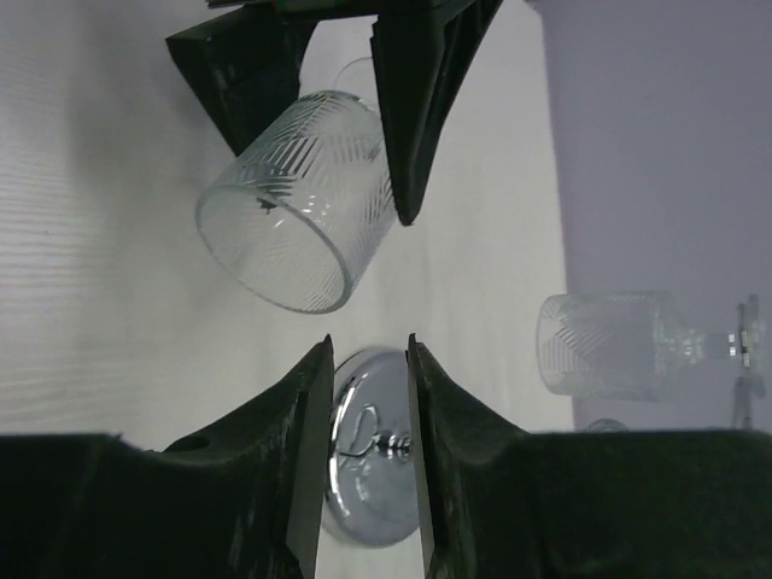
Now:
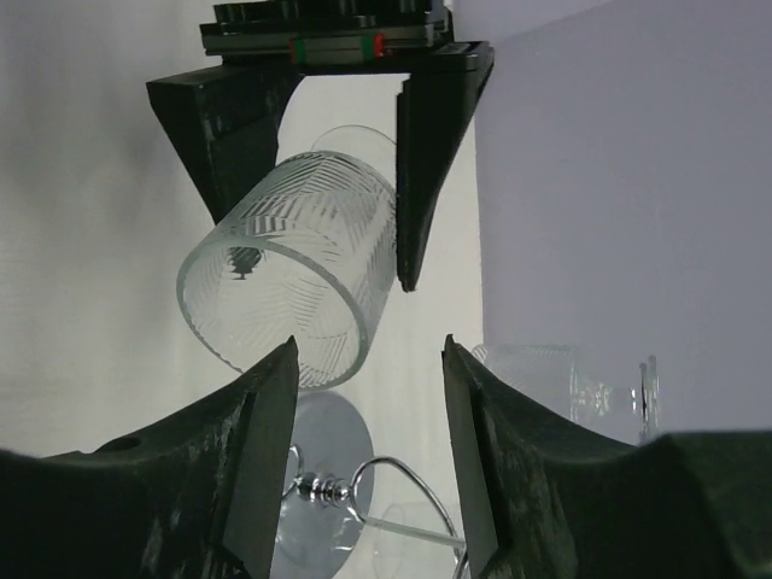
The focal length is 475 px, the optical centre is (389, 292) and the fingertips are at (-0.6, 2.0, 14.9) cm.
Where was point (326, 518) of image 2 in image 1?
[405, 473]
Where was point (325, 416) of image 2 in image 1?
[398, 376]
